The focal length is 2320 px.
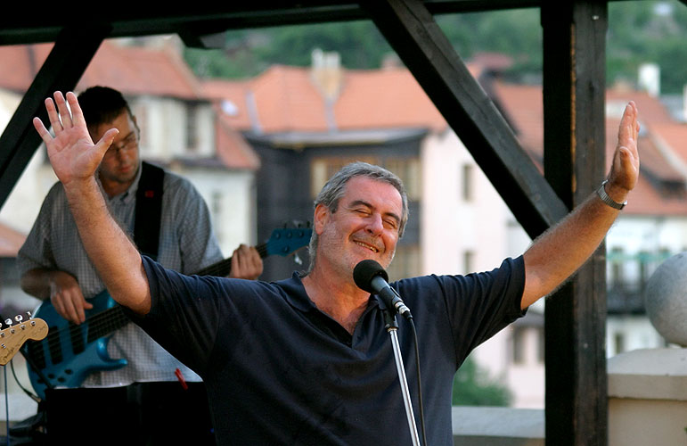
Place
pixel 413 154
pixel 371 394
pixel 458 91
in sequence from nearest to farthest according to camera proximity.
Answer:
pixel 371 394 < pixel 458 91 < pixel 413 154

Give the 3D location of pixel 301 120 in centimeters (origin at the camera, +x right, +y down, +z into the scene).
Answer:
(-140, -341, 7759)

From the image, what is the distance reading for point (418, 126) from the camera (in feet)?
244

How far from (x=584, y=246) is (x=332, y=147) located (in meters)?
69.4

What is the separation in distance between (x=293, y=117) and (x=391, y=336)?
238 feet

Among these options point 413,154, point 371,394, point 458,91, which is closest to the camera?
point 371,394

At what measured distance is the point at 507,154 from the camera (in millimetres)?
8079

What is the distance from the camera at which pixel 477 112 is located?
8117 mm

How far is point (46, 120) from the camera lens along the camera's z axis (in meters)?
9.59

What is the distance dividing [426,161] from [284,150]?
492 centimetres

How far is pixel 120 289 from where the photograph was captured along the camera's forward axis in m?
5.48

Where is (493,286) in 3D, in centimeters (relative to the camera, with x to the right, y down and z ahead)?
(41, 17, 635)

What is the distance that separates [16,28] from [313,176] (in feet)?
214

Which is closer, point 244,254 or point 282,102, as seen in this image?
point 244,254

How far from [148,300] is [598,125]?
123 inches

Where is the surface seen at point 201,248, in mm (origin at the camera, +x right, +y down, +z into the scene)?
(-510, 91, 8364)

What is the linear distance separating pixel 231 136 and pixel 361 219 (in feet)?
218

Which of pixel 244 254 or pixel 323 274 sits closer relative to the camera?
pixel 323 274

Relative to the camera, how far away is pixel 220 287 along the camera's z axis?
603cm

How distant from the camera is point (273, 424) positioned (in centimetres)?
582

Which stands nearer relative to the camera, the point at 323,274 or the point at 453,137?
the point at 323,274

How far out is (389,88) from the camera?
7879 cm

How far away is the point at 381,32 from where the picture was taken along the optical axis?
27.6ft
